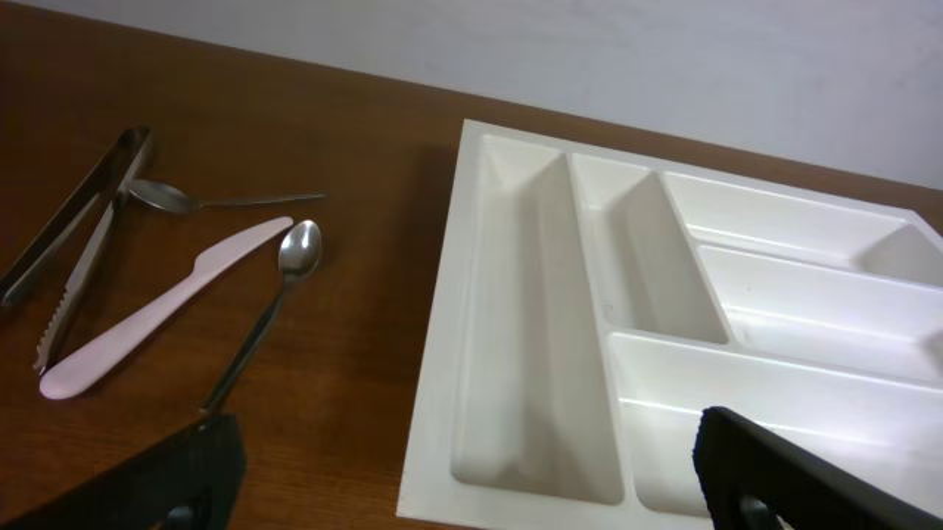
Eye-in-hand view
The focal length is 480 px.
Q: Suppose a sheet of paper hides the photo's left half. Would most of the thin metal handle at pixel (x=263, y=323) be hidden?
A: yes
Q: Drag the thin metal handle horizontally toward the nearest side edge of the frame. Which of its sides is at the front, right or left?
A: left
